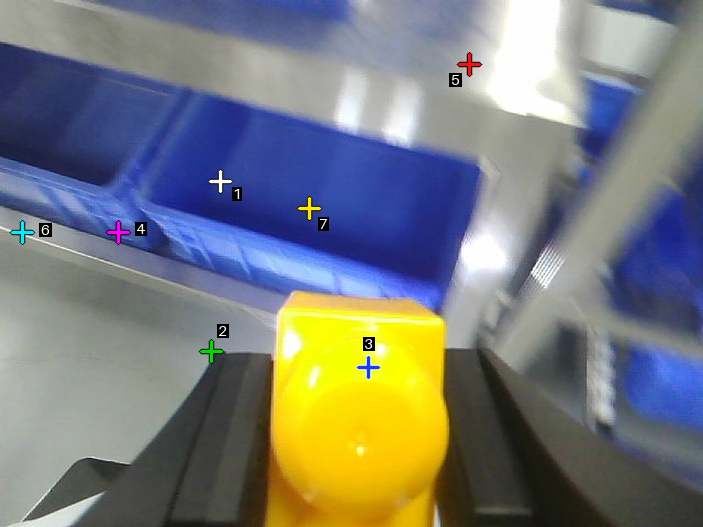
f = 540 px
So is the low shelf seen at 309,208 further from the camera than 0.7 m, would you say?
Yes
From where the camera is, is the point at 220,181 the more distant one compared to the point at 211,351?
No
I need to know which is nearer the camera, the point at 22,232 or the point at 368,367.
The point at 368,367
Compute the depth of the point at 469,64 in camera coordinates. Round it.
Around 0.35 m
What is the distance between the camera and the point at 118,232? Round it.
Around 0.81 m
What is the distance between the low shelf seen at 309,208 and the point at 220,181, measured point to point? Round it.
Around 0.15 m
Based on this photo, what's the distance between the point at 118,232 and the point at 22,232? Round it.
Around 0.16 m
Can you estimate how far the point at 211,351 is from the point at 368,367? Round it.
Around 1.06 m
